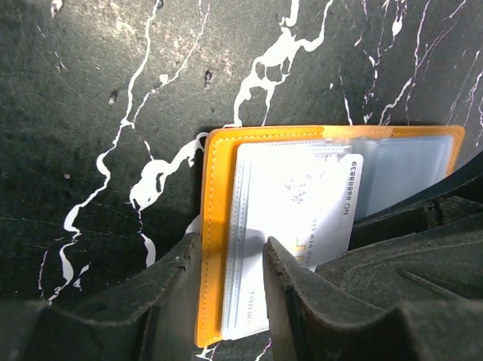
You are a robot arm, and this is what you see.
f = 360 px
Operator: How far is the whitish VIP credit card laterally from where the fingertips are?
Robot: 0.028 metres right
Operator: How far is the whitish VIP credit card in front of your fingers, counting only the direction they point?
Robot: 0.021 metres
